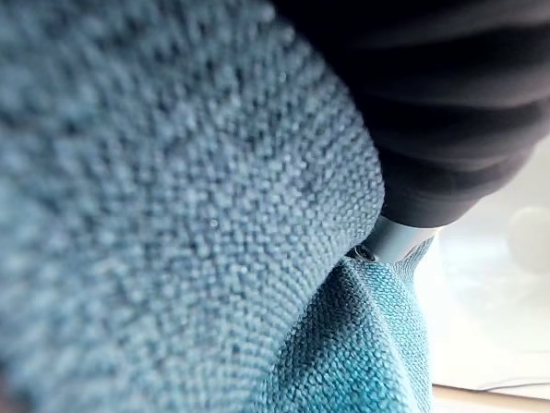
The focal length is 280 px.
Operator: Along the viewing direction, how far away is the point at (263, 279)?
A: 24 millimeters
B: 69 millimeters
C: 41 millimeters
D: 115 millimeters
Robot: B: 69 millimeters
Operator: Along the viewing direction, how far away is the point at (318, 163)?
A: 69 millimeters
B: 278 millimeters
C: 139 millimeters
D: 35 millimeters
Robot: A: 69 millimeters
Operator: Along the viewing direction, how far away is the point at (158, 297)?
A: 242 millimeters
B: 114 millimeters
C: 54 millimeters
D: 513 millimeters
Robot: C: 54 millimeters
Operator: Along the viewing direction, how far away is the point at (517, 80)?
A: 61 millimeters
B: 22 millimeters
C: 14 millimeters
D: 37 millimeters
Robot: A: 61 millimeters
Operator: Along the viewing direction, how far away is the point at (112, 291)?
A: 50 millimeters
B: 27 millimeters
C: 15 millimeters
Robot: A: 50 millimeters
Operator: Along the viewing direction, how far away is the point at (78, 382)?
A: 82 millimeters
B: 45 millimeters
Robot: B: 45 millimeters
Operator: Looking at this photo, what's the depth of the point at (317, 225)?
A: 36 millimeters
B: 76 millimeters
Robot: B: 76 millimeters
